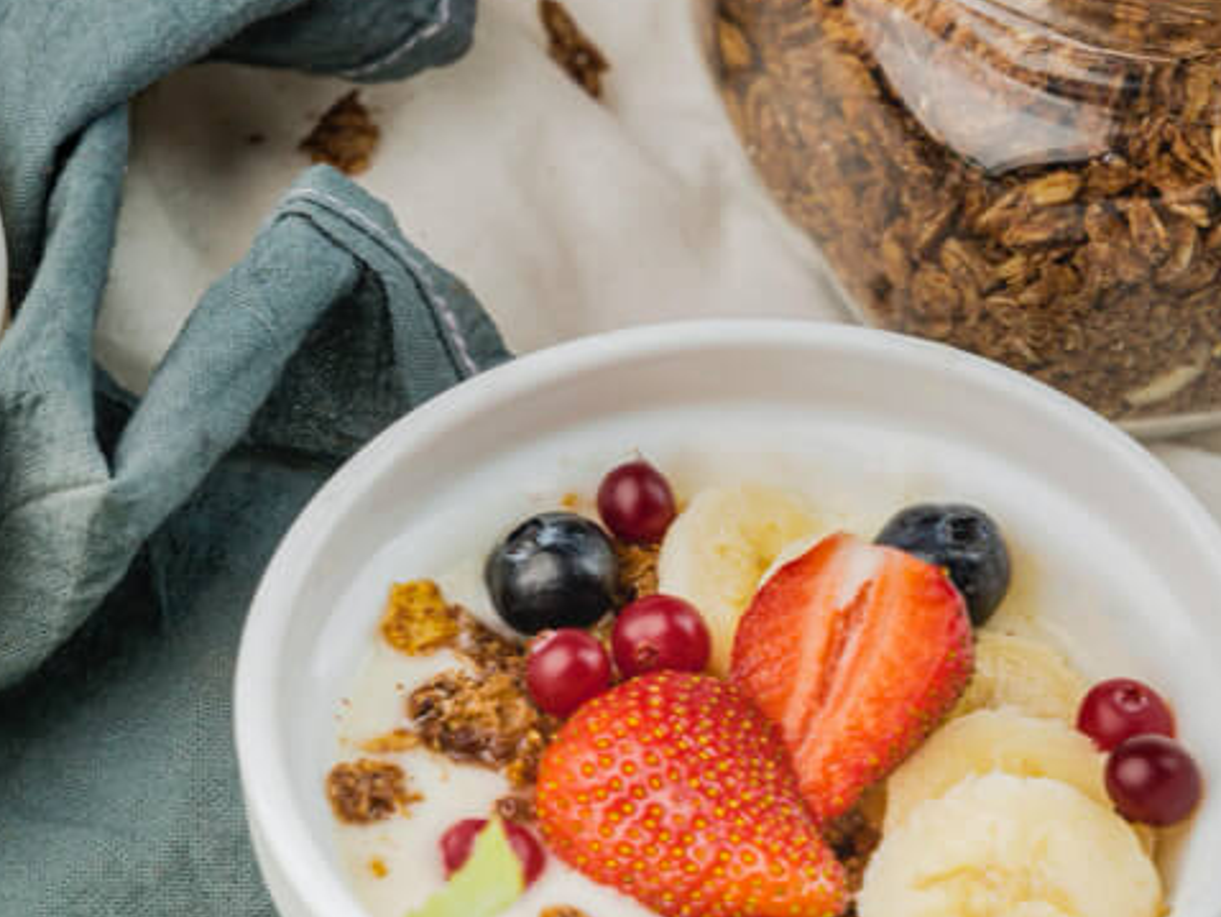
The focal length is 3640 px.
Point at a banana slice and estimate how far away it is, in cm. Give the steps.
Position in the image: (1012, 887)
Edges: (867, 882), (1160, 895)
Apparent size = sqrt((1160 - 867)^2 + (895 - 882)^2) = 293 px
Actual size: about 3.4 cm
Distance = focal length * actual size / apparent size = 3640 * 3.4 / 293 = 42.2 cm
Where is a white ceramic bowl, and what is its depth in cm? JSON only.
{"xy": [788, 415], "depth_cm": 47.5}
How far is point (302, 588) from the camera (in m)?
0.441
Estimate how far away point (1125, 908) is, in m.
0.421
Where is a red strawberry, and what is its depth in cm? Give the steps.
Position in the image: (688, 805)
Edges: (565, 726), (841, 908)
Apparent size = sqrt((841 - 565)^2 + (908 - 726)^2) = 331 px
Actual size: about 3.9 cm
Distance = focal length * actual size / apparent size = 3640 * 3.9 / 331 = 42.9 cm
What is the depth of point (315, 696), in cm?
44.5
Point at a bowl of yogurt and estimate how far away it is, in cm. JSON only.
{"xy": [849, 828], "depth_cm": 44.3}
